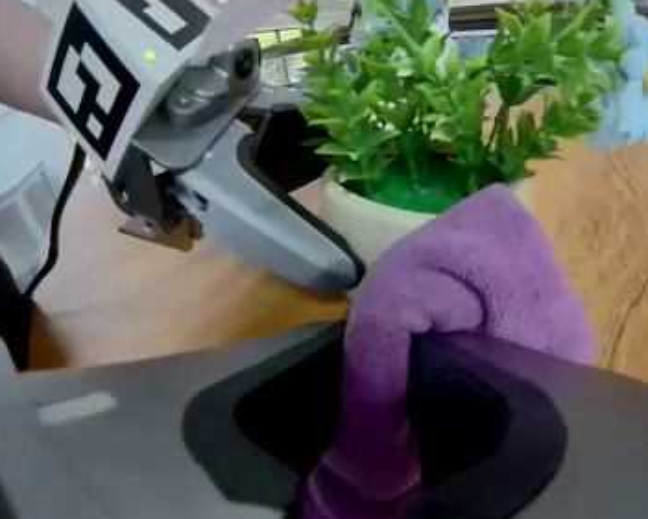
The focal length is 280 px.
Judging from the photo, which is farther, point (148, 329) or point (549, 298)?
point (148, 329)

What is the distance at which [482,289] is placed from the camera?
86 millimetres

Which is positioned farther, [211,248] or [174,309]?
[211,248]

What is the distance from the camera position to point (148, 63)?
0.087 m

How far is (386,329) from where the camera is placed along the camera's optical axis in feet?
0.304

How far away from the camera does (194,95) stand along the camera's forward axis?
11.8 centimetres

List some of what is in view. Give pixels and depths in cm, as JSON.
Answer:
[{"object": "purple cloth", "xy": [471, 274], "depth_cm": 8.7}]

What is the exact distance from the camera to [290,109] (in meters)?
0.163

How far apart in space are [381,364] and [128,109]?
14.0cm

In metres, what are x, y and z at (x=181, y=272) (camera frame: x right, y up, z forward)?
(-0.128, -0.015, 0.252)

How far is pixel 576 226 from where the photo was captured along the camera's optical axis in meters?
0.162

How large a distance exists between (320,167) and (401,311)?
0.133 meters

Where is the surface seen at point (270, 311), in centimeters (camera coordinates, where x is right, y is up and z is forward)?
(-3.6, -3.5, 19.5)

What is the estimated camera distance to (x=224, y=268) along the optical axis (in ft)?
0.791

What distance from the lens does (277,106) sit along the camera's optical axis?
16.0 cm

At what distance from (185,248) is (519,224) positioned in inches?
8.42

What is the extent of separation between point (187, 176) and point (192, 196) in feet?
0.043

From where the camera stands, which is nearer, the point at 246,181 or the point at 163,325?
the point at 246,181
